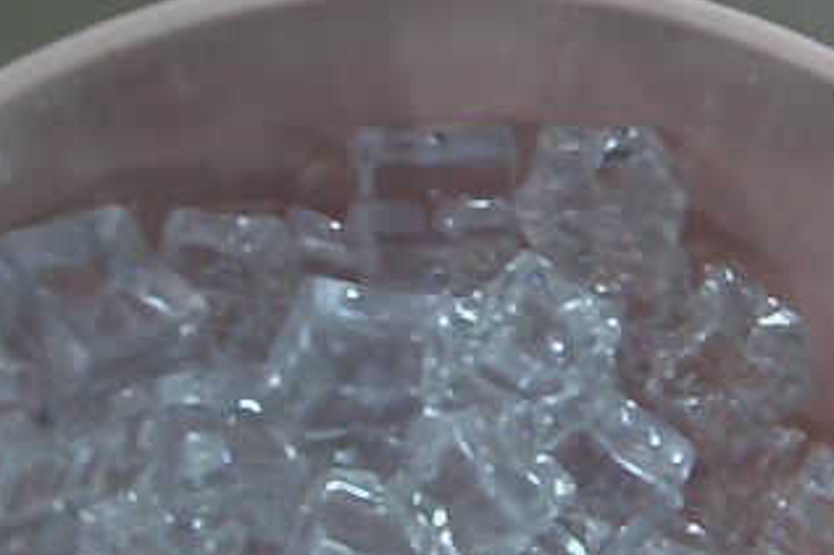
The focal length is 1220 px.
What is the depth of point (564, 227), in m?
0.175
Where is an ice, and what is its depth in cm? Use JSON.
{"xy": [601, 201], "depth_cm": 17.3}
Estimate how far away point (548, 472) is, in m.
0.181
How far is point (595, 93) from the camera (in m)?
0.154
